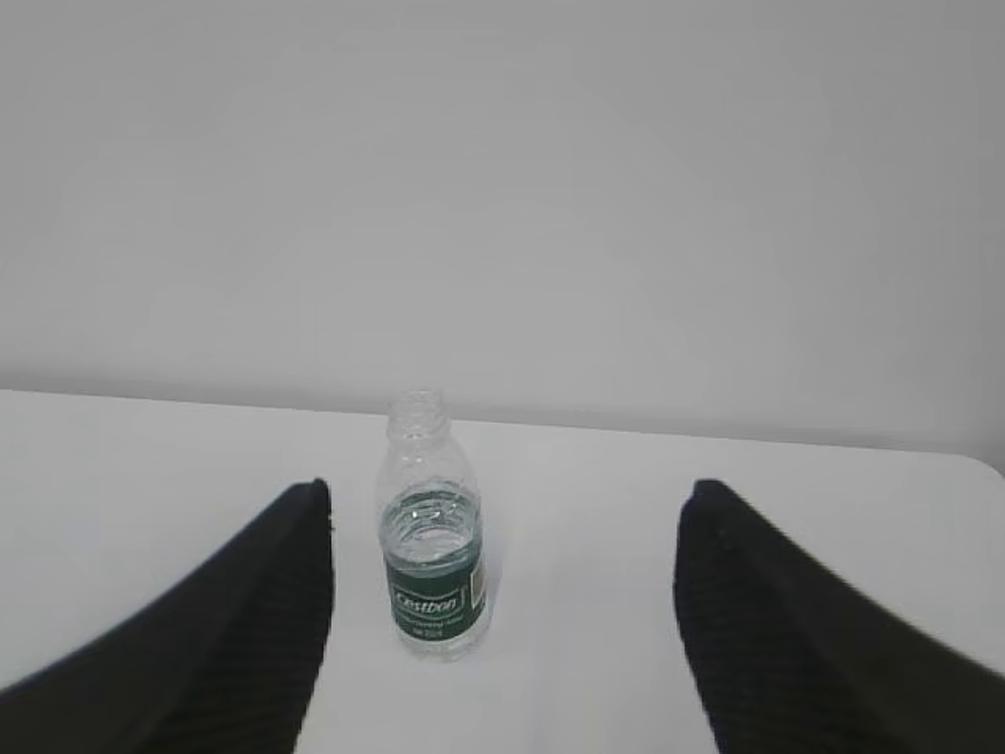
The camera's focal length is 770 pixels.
(1) how wide the bottle is (centimeters)? Format: JSON
Solution: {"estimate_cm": 6}
(2) How far away from the viewer does the bottle sit (centimeters)? Format: JSON
Solution: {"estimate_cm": 42}
